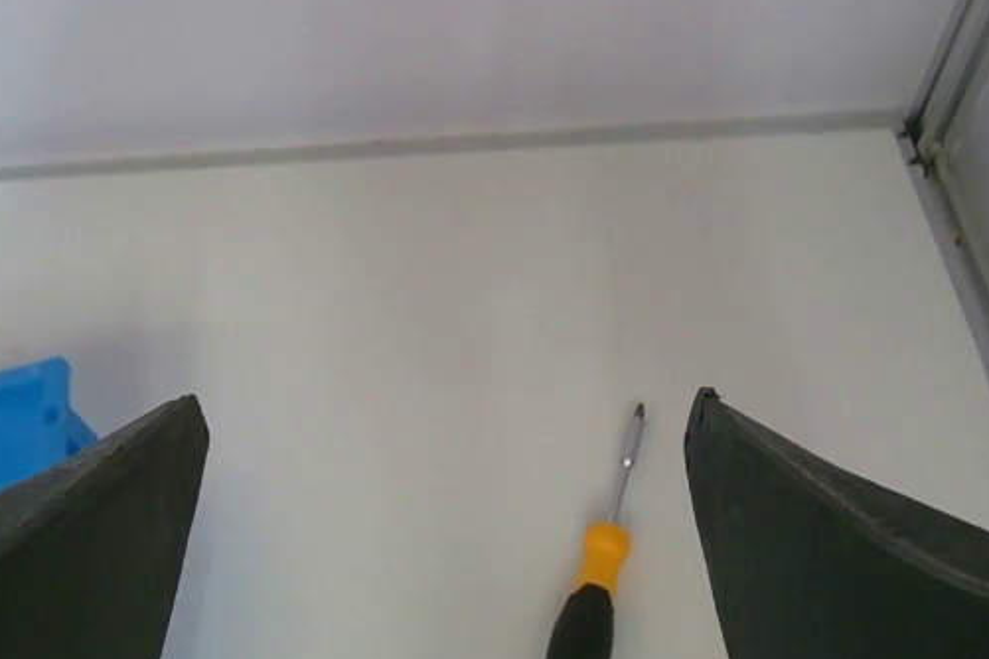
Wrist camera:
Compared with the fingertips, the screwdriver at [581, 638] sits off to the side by 6.7 centimeters to the right.
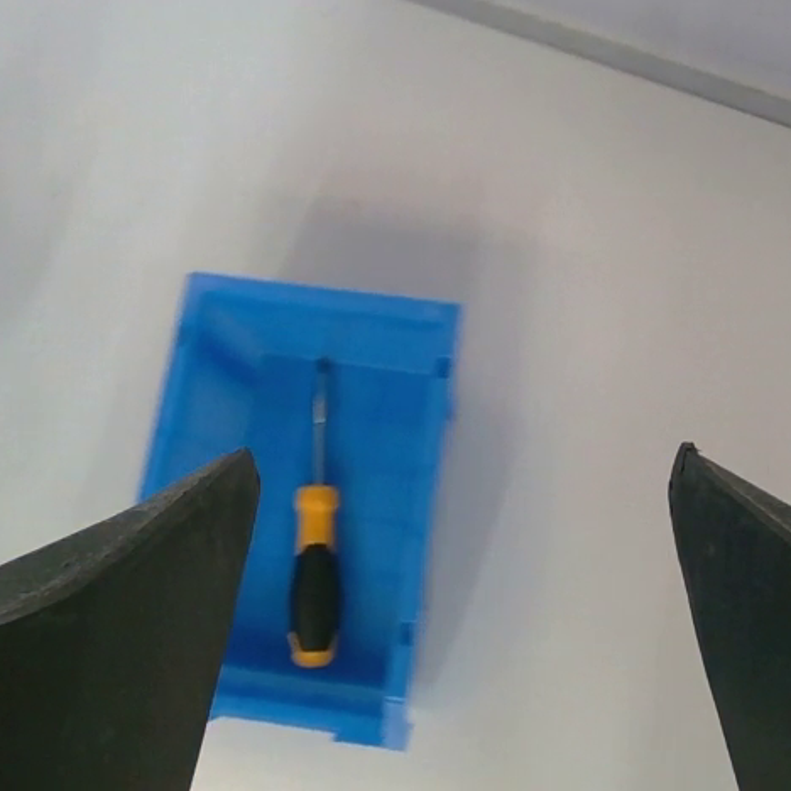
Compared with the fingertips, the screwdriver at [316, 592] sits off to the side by 8.8 centimeters to the left.
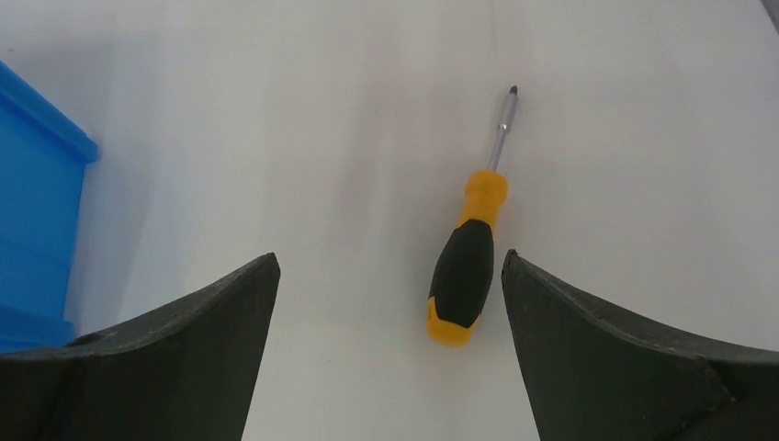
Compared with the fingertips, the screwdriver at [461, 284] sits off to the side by 3.8 centimeters to the right.
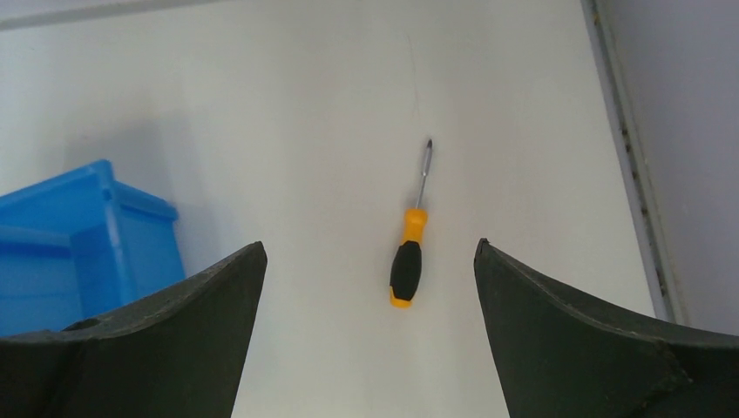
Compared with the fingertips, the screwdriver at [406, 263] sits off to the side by 3.7 centimeters to the right.
